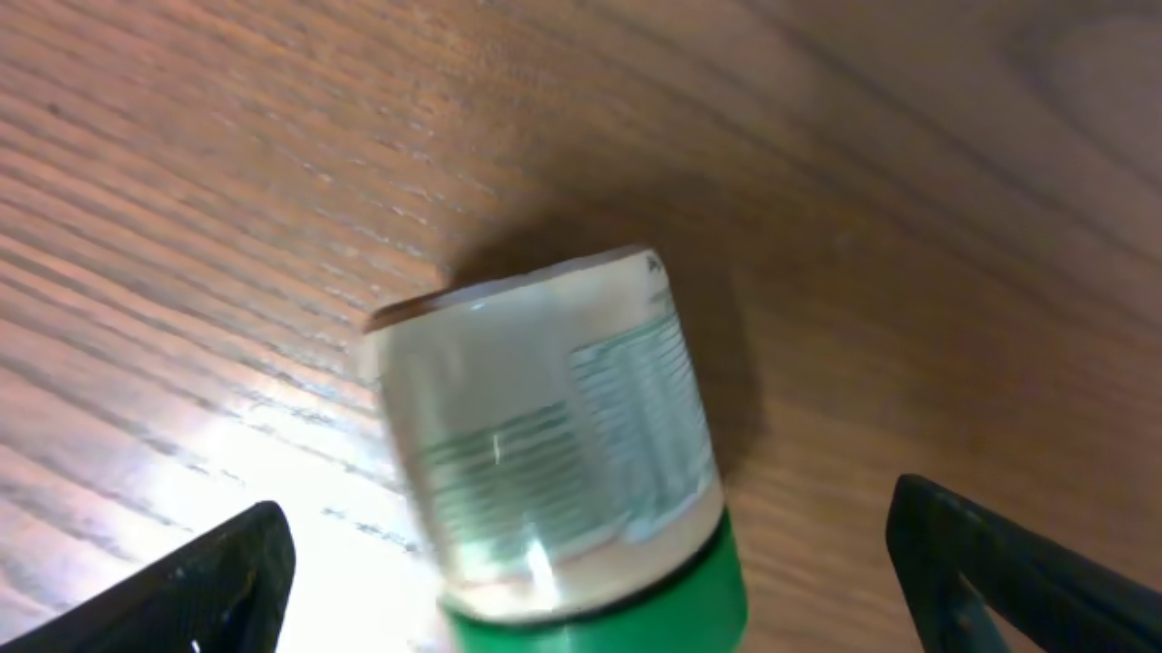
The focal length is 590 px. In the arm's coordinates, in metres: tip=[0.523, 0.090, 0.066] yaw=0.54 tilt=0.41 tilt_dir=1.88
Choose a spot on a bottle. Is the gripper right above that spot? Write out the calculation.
Bottle: pixel (554, 456)
Spot straight below the gripper: (570, 520)
Error right in the image ≈ -0.003 m
Error up in the image ≈ 0.012 m
Image right, in the arm's axes = (cos(yaw), sin(yaw)) = (cos(0.54), sin(0.54)) = (0.858, 0.514)
Image up, in the arm's axes = (-sin(yaw), cos(yaw)) = (-0.514, 0.858)
Move = error right * image right + error up * image up = -0.003 * (0.858, 0.514) + 0.012 * (-0.514, 0.858) = (-0.009, 0.009) m
Target = tip + move = (0.523, 0.090) + (-0.009, 0.009) = (0.514, 0.099) m
Distance to move = sqrt((-0.009)^2 + 0.009^2) = 0.013 m
Lined up (within 0.02 m)? 0.013 < 0.02, so yes
